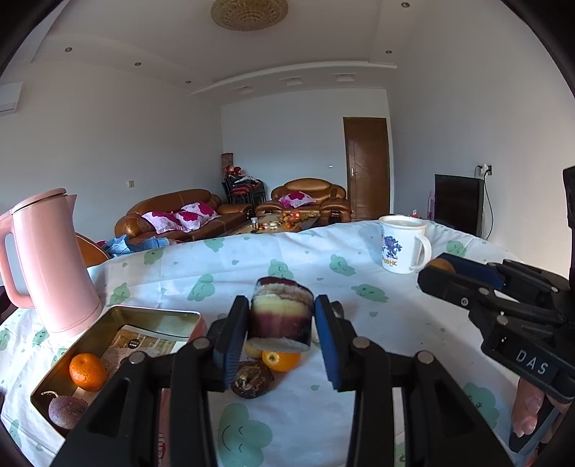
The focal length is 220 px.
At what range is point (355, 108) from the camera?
3540mm

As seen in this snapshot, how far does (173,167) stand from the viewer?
3066 millimetres

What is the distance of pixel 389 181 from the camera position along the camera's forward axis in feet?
12.603

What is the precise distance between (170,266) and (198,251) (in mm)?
65

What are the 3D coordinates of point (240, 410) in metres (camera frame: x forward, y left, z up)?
(0.150, 0.036, -0.143)

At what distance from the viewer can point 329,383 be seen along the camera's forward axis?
0.576 feet

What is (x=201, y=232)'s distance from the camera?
2415 millimetres

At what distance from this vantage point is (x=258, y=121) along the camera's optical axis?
4.048 meters

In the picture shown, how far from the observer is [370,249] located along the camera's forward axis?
452 millimetres

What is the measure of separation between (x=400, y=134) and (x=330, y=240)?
380.8 centimetres

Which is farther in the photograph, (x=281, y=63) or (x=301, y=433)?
(x=281, y=63)

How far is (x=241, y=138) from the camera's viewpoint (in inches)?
166.95

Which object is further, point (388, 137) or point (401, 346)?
point (388, 137)

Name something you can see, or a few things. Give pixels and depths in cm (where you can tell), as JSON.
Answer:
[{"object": "pink kettle", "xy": [50, 266]}, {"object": "brown passionfruit", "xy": [252, 381], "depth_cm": 16.6}, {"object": "white mug", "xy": [404, 244], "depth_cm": 35.1}, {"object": "metal tin", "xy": [119, 316], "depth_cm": 23.4}, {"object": "table", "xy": [413, 316], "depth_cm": 24.9}, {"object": "sugarcane chunk", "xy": [281, 313], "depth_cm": 10.5}]

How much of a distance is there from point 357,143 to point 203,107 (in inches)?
123.74

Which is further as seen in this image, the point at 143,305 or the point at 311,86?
the point at 311,86

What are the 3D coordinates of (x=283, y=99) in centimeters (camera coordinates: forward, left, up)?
(379.6, -4.6, 301.0)

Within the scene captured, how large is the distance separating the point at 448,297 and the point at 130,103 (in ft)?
11.467
